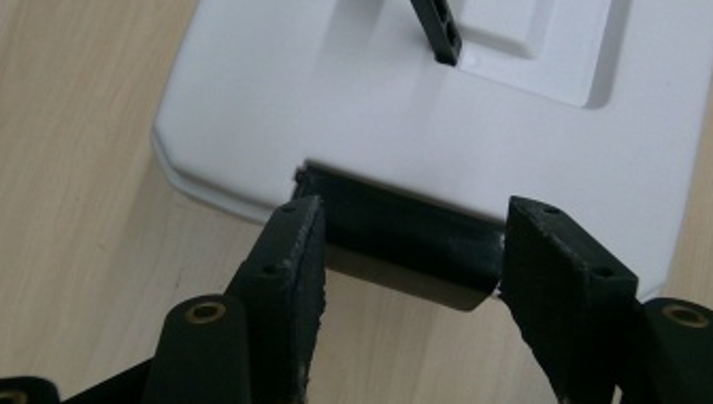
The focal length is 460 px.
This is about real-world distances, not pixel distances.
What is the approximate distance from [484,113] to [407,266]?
2.16 inches

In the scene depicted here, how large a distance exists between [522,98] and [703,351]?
105 millimetres

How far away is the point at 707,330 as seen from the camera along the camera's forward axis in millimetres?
63

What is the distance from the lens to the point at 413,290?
0.523 feet

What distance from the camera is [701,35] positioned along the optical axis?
152 mm

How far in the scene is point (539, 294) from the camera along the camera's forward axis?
0.085 m

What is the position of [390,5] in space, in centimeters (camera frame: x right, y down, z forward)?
(1.2, -6.6, 15.5)

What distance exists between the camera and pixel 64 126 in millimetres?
308

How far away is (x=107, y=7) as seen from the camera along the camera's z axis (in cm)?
32.2

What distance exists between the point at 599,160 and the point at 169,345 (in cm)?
13.5

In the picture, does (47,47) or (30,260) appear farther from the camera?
(47,47)

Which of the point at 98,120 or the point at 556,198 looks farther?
the point at 98,120

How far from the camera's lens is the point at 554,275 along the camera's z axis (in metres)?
0.079

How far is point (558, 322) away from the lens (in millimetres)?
78

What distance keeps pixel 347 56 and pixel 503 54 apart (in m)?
0.053

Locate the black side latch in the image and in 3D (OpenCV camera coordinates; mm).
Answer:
[407,239], at (16, 11, 142)

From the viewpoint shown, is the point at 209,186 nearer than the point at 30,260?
Yes

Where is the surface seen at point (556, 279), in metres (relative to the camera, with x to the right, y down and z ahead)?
(0.035, 0.014, 0.079)
